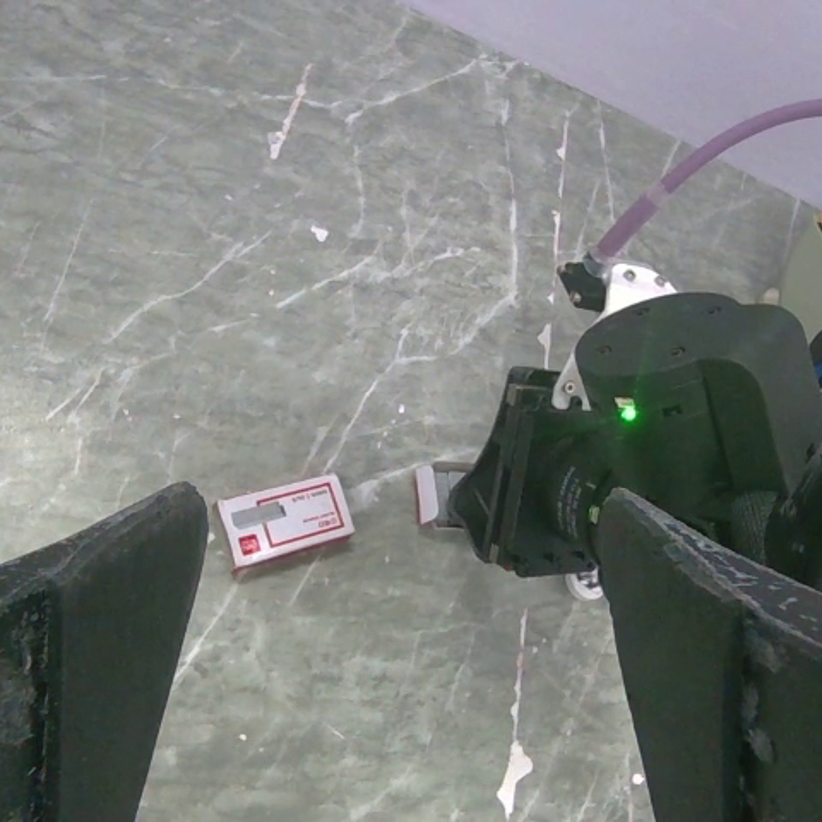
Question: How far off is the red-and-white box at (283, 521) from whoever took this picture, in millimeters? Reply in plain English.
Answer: The depth of the red-and-white box at (283, 521) is 399 millimeters.

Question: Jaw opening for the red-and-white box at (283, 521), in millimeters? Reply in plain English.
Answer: In reality, the red-and-white box at (283, 521) is 36 millimeters wide.

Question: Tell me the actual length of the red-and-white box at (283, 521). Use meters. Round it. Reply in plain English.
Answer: Measured along its longest side, the red-and-white box at (283, 521) is about 0.07 meters.

